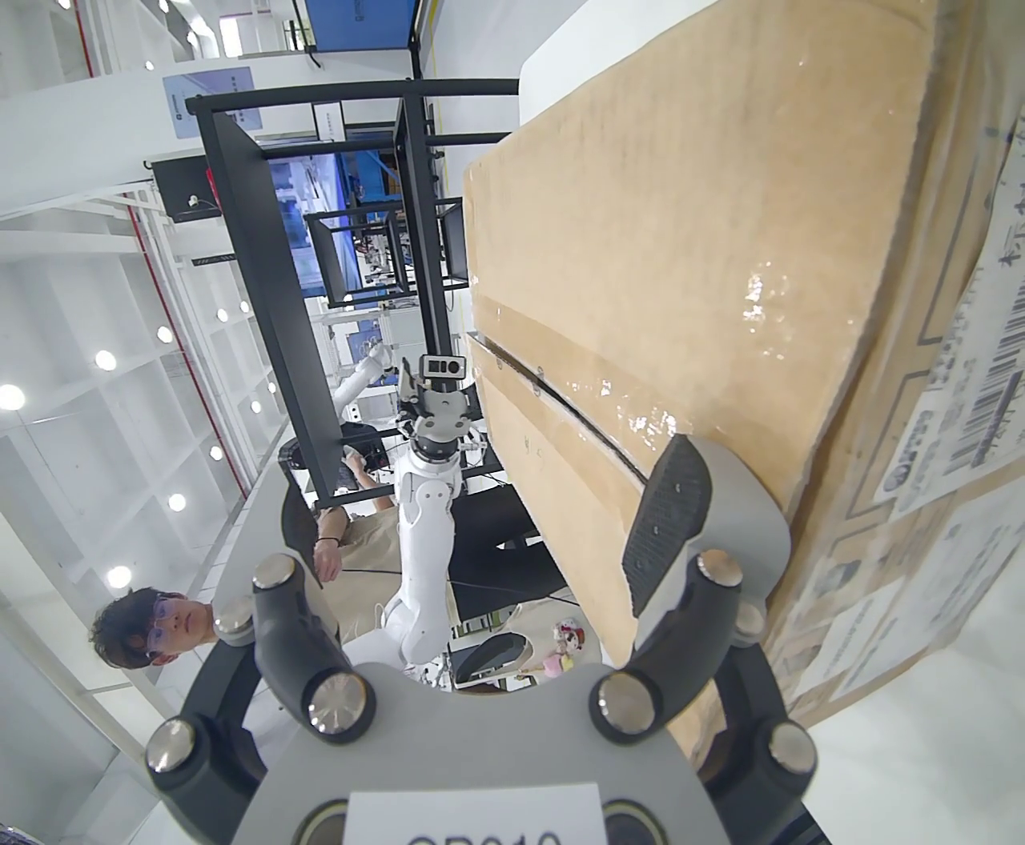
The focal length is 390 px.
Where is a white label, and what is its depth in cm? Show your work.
Pixel: (535, 814)
Edge pixels: (347, 814), (602, 814)
Span in pixels = 602 - 347 = 255 px
Physical span ~ 3.3 cm
Depth = focal length * physical span / span in pixels = 390 * 3.3 / 255 = 5.0 cm
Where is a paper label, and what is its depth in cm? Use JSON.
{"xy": [849, 634], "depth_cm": 11.1}
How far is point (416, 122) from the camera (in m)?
0.65
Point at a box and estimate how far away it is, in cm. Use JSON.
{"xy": [734, 242], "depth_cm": 7.9}
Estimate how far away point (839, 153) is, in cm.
5.5
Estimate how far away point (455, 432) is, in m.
0.51
